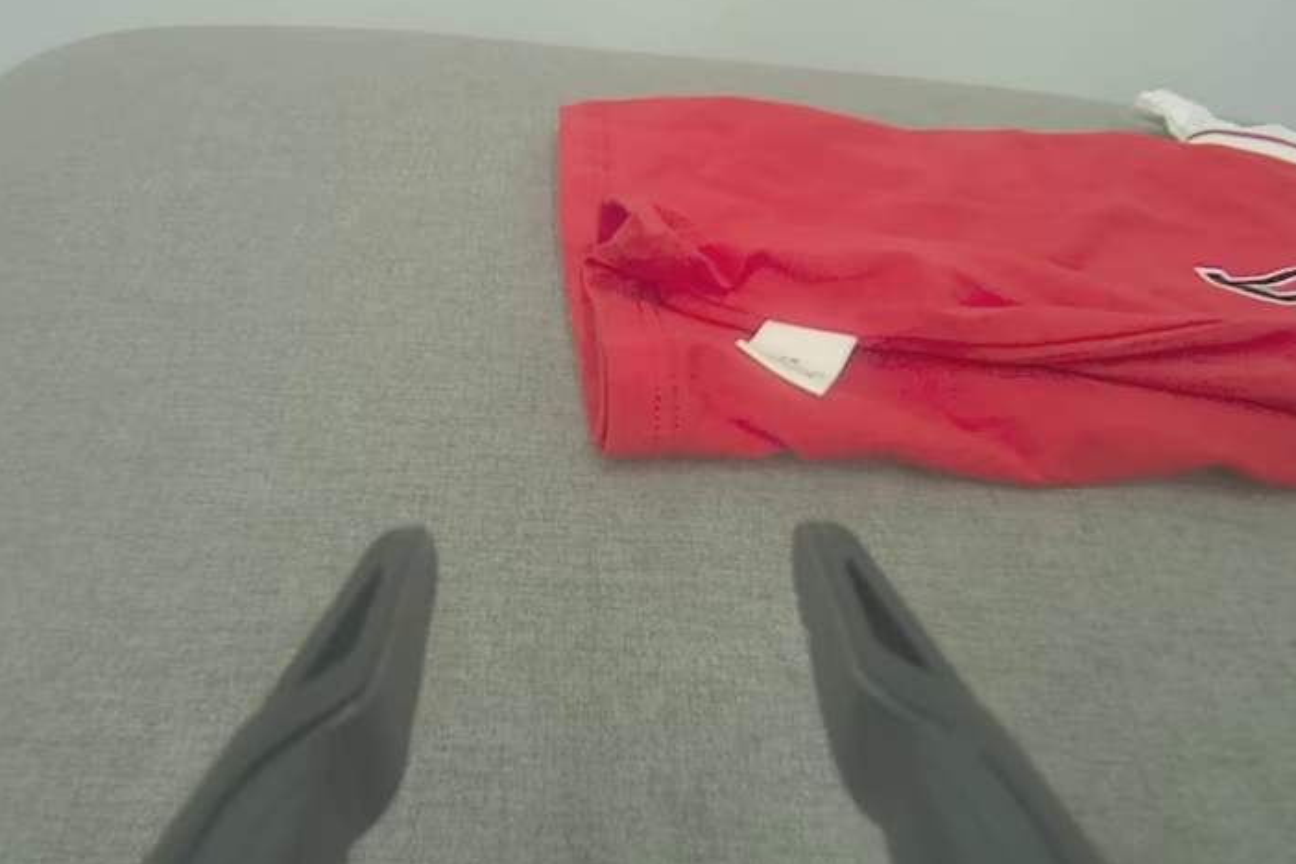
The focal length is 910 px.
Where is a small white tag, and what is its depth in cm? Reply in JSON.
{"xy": [800, 355], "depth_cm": 23.7}
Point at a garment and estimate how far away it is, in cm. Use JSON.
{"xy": [1250, 346], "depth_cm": 23.9}
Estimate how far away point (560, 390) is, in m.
0.246
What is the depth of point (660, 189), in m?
0.300
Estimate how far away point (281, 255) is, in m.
0.278
